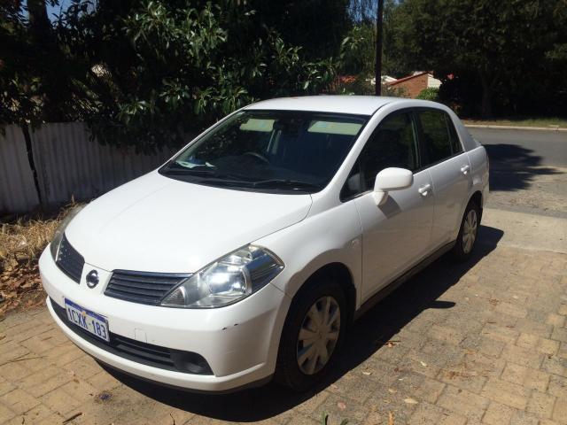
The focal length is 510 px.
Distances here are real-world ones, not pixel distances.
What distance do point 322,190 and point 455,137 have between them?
237 cm

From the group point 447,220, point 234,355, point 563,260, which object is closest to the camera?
point 234,355

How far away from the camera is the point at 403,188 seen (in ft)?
10.9

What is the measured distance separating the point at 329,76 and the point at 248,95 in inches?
41.0

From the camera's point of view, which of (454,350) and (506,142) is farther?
(506,142)

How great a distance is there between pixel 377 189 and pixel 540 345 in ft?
5.53

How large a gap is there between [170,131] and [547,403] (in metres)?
5.46

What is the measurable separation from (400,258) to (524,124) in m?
21.2

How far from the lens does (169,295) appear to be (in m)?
2.52

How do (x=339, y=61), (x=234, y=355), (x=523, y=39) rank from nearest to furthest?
1. (x=234, y=355)
2. (x=339, y=61)
3. (x=523, y=39)

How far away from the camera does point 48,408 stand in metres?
2.96

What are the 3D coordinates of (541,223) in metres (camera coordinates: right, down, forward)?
(3.41, 0.15, 6.76)

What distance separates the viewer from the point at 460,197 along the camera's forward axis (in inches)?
185

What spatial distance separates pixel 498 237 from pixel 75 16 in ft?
19.6

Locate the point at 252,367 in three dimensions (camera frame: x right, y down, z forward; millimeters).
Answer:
(-160, 789, 2596)

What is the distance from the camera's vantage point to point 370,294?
3531mm

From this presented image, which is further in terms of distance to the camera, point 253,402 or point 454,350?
point 454,350

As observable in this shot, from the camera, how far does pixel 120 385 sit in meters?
3.15

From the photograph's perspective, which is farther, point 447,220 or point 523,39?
point 523,39

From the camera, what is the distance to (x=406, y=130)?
4051 millimetres

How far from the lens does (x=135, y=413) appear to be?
9.48ft

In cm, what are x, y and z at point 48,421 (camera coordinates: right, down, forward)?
(-131, 116, 285)

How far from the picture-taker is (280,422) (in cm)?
282
